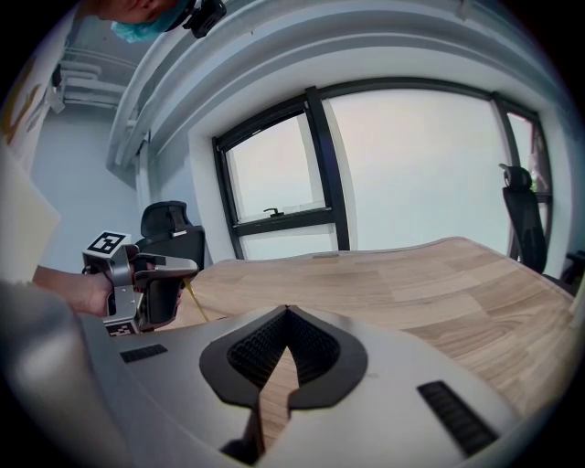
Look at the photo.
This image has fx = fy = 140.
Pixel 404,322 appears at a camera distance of 19.0 centimetres.
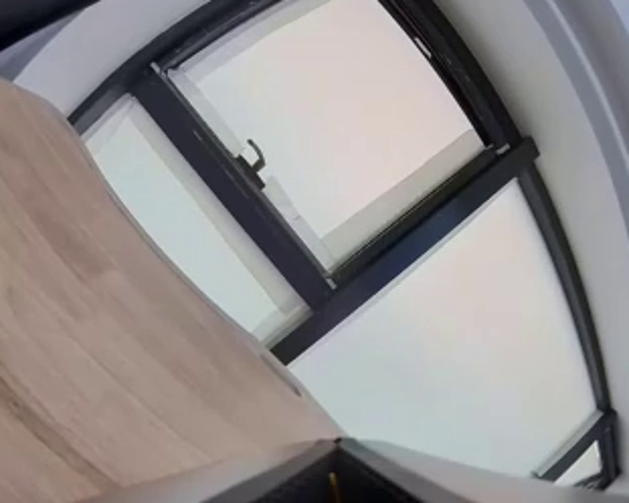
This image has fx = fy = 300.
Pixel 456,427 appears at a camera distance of 105.8 centimetres.
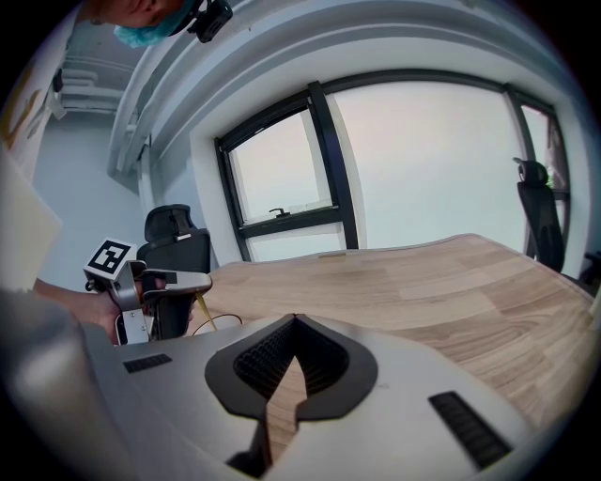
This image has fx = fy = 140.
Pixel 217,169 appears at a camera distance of 100.3 centimetres.
